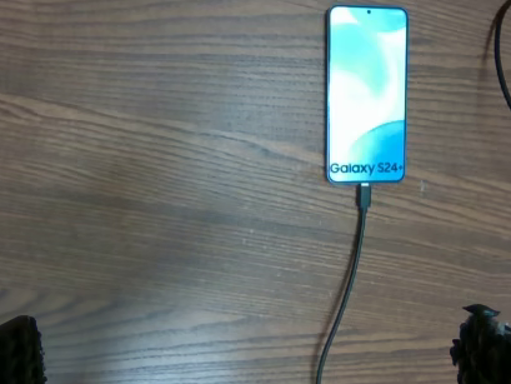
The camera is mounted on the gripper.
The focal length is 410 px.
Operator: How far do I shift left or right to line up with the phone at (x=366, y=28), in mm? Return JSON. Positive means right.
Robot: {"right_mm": 115}
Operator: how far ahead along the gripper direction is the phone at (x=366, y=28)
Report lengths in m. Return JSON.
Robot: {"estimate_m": 0.319}
